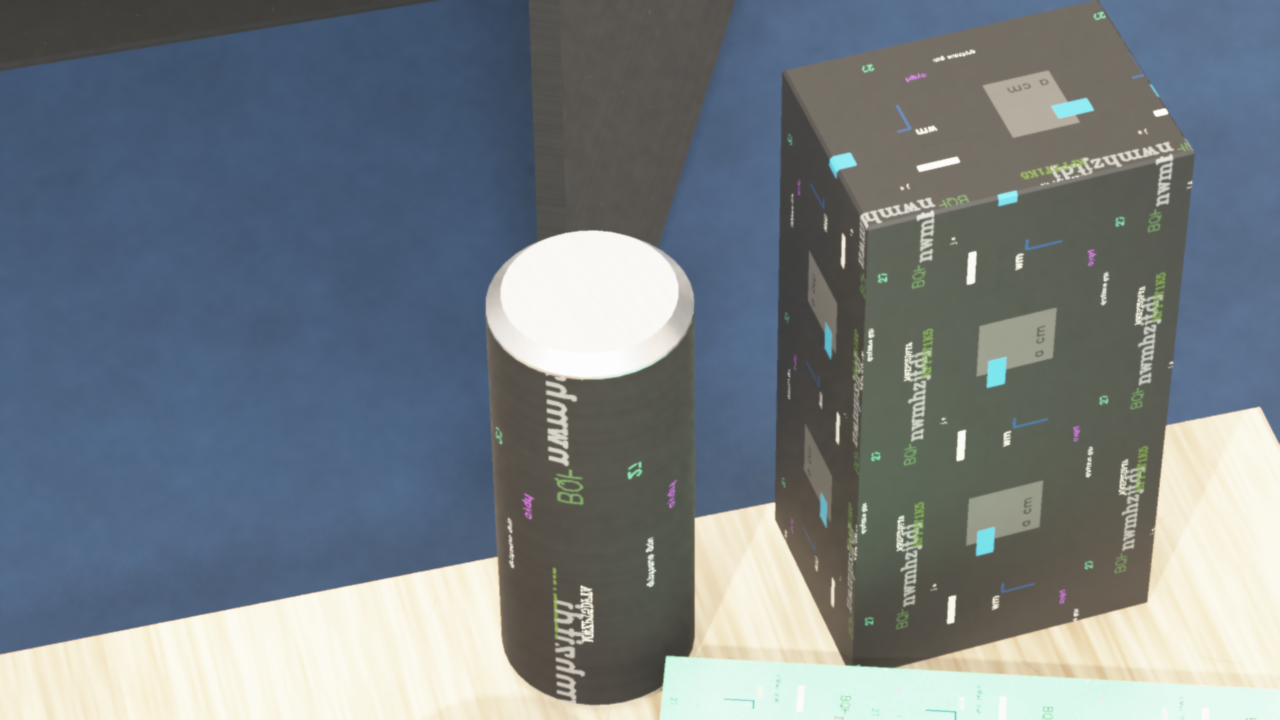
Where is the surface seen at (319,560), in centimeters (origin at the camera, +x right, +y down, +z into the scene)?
(-15.8, 9.9, 215.7)

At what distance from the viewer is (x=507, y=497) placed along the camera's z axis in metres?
1.142

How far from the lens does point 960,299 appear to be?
1.103m

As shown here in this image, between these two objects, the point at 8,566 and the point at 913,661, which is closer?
the point at 913,661

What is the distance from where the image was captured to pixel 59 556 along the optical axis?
2.161m

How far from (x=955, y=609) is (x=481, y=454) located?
1034 millimetres

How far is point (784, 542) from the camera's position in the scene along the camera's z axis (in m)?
1.230

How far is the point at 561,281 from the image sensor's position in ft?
3.650

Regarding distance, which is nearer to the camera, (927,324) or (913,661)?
(927,324)

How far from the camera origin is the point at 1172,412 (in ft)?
7.295

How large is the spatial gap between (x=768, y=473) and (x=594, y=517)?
3.508 feet

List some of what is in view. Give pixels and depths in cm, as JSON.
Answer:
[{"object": "box", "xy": [975, 332], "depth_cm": 111.3}]

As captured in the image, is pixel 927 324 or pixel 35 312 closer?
pixel 927 324

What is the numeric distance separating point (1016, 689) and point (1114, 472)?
6.4 centimetres

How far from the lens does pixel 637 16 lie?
2.146m

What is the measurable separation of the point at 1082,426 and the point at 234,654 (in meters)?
0.242

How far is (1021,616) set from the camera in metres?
1.198

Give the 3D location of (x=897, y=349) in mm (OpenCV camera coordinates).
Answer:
(65, -3, 1108)
